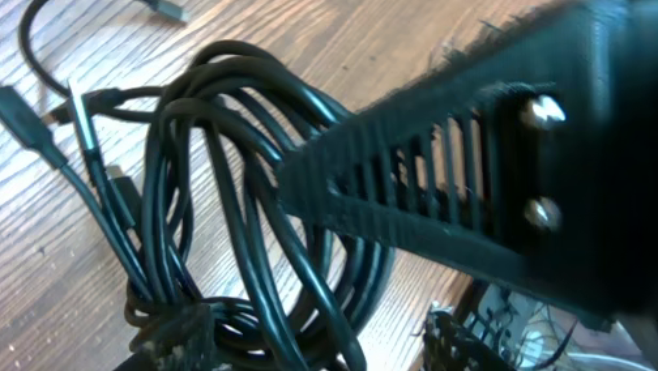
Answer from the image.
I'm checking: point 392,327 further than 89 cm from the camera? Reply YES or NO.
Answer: NO
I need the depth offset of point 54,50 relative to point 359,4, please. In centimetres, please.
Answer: -12.3 cm
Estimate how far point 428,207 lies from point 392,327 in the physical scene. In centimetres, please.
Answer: 33.1 cm
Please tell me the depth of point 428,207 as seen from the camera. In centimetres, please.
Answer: 10.1 cm
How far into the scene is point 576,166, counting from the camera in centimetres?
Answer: 8.2 cm
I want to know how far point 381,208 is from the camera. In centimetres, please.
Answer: 10.3 cm
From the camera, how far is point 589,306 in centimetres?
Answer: 8.8 cm
